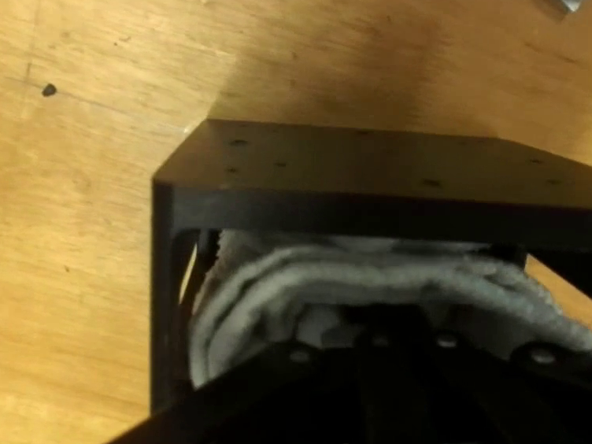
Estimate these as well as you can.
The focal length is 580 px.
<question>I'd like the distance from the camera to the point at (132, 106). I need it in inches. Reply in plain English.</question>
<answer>The camera is separated from the point at (132, 106) by 9.9 inches.</answer>
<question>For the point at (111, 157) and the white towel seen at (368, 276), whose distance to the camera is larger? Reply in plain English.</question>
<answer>Of the point at (111, 157) and the white towel seen at (368, 276), the more remote from the camera is the point at (111, 157).</answer>
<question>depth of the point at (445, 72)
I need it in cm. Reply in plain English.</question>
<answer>The range from the camera to the point at (445, 72) is 25.4 centimeters.</answer>
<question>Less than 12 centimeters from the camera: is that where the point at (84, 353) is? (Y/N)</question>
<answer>N.</answer>
